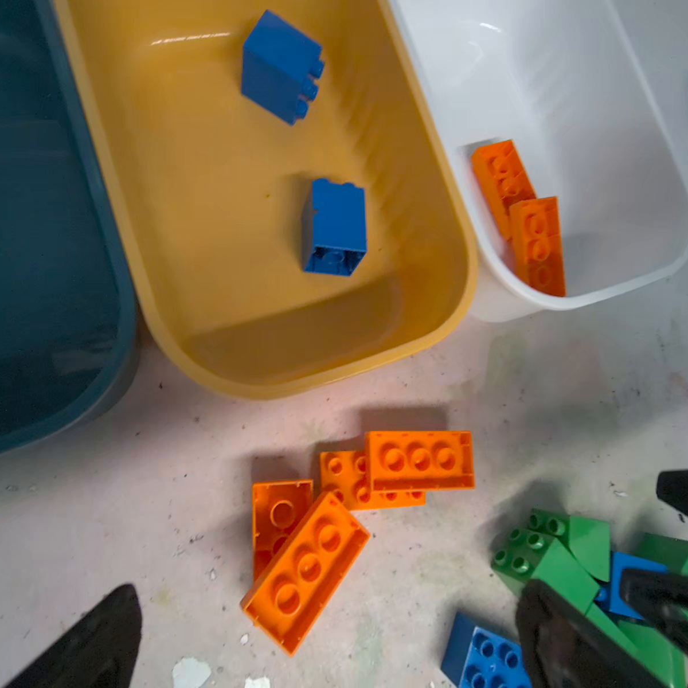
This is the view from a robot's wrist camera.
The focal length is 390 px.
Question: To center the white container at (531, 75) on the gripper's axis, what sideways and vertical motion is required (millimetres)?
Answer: Right by 162 millimetres and up by 146 millimetres.

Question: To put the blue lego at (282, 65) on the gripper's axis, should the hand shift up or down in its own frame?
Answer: Up.

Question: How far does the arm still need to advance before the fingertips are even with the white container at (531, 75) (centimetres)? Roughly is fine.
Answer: 30 centimetres.

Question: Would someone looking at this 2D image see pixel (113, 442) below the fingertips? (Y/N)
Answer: N.

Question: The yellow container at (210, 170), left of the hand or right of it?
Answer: Left.

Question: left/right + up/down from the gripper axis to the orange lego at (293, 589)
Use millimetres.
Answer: Left by 15 millimetres and down by 80 millimetres.

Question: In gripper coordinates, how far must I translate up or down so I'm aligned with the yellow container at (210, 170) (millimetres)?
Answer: Up by 85 millimetres.

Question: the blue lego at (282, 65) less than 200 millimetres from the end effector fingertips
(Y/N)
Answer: N.

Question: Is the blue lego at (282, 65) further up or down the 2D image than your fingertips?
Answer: Up.

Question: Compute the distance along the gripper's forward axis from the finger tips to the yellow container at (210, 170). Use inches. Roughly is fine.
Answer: 8 inches.

